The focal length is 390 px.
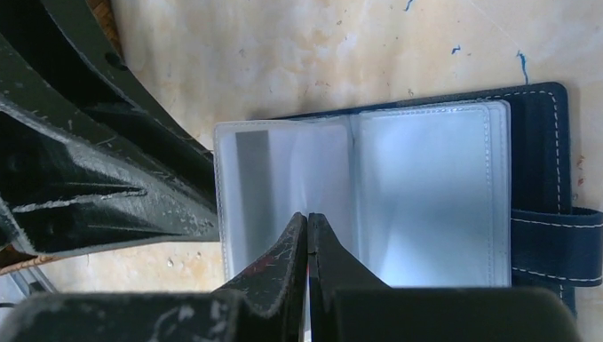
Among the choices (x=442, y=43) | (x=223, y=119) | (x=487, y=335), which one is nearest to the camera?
(x=487, y=335)

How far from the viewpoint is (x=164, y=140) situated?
6.07 inches

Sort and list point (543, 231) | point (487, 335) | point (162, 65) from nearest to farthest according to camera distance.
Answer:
point (487, 335)
point (543, 231)
point (162, 65)

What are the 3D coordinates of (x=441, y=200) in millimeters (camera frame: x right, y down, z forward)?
(53, 11, 142)

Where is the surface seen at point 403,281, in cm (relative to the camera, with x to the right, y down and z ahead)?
(4.3, 4.6, 15.7)

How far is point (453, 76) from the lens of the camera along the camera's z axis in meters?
0.142

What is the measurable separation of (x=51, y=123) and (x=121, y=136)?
0.021 metres

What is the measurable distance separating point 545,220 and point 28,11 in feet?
0.629

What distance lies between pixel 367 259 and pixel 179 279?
0.184 meters

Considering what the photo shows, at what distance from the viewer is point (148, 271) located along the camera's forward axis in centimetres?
33.3

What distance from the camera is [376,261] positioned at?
0.167 m

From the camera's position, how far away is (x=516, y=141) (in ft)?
0.411

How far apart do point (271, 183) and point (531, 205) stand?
91 millimetres

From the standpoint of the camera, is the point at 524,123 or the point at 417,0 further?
the point at 417,0

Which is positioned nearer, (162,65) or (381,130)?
(381,130)

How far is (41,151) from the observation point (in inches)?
5.74

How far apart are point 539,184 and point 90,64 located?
0.547ft

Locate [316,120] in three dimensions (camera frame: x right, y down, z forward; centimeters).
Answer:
(0.7, -2.4, 18.3)

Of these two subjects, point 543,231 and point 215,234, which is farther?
point 215,234

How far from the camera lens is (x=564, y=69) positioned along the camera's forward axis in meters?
0.118

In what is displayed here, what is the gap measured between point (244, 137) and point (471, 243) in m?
0.091

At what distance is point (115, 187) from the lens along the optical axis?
14.6 centimetres

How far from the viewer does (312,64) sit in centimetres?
18.7
